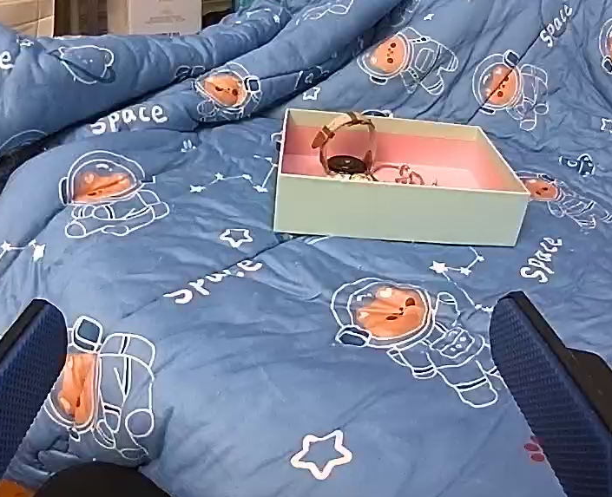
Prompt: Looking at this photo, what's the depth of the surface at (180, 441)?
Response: 9.9 inches from the camera.

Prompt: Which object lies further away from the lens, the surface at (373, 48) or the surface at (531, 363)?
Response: The surface at (373, 48) is farther.

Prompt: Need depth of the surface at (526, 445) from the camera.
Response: Somewhere near 9.6 inches.

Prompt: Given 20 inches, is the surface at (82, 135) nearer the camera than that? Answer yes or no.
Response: Yes.

